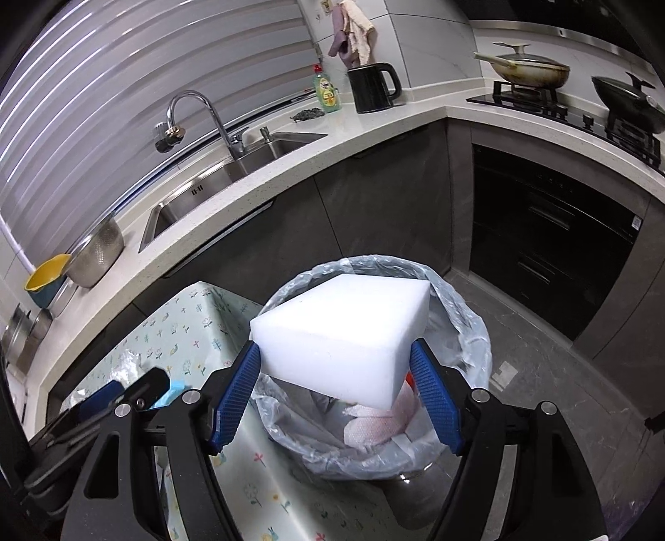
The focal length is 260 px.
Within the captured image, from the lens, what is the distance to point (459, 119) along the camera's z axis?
2.035 ft

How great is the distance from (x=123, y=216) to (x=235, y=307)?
776mm

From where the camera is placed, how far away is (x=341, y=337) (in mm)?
95

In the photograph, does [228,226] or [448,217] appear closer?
[228,226]

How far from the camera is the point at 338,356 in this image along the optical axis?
0.096m

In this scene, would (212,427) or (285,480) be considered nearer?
(212,427)

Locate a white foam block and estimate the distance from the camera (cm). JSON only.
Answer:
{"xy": [345, 333], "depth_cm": 9.8}

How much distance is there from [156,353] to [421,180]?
0.832 metres

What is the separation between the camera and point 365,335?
96 millimetres

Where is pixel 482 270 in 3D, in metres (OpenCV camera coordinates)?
(0.649, -0.042, 0.995)

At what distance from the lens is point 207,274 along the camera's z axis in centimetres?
53.1

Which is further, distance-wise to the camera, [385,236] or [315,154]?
[385,236]

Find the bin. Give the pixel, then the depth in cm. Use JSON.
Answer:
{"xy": [470, 333], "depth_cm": 22.6}

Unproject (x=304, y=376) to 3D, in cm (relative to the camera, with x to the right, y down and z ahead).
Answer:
(-1.3, 4.2, 10.7)

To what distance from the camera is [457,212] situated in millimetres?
911

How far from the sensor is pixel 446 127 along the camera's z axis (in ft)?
2.255

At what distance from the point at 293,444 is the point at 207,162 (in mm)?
1015

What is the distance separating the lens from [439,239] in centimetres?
97.3

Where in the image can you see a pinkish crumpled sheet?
(373, 424)

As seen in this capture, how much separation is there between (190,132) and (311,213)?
0.717 metres
